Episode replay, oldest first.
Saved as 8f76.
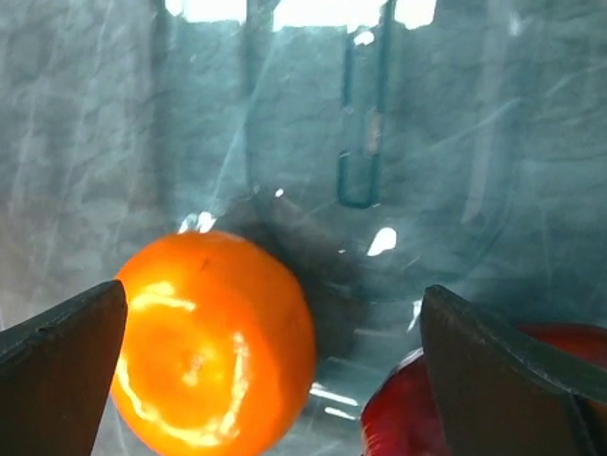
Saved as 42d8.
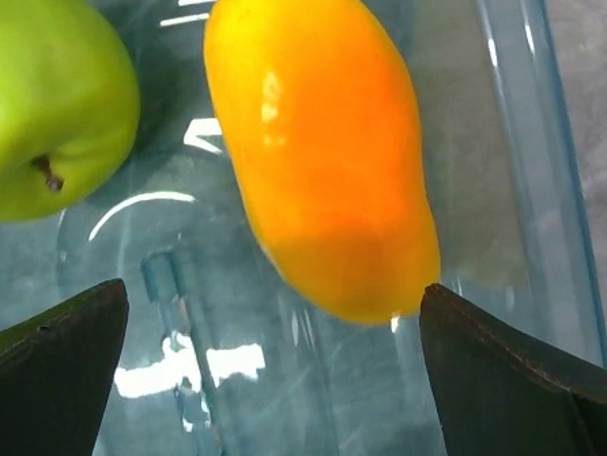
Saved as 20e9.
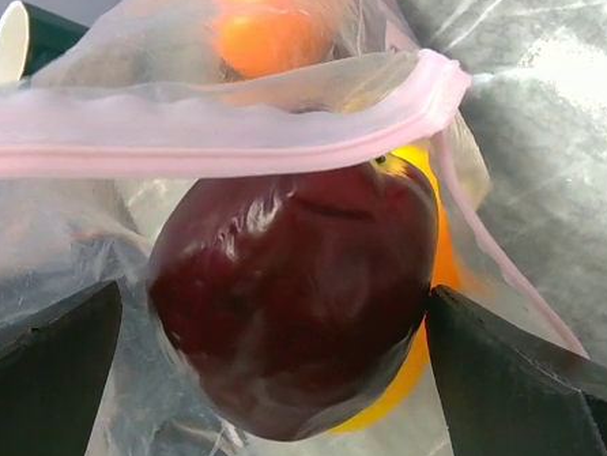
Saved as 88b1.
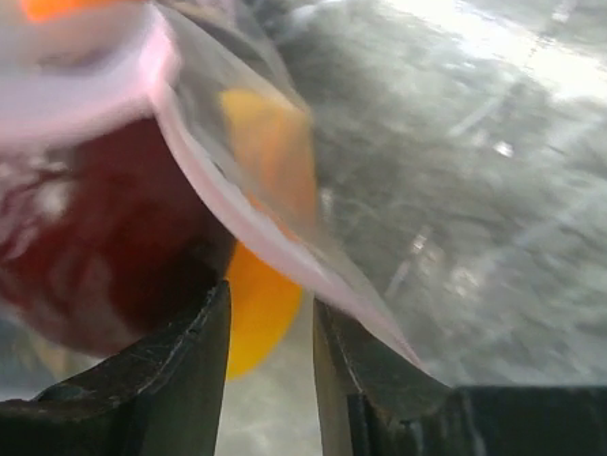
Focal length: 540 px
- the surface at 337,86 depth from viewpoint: 10.3 in
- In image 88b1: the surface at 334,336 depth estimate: 4.1 in
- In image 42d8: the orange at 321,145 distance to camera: 5.9 in
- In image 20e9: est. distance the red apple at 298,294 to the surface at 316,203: 0.8 in
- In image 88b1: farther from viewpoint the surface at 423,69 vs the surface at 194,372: The surface at 423,69
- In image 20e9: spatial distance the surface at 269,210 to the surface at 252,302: 0.8 in
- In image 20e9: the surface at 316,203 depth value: 4.6 in
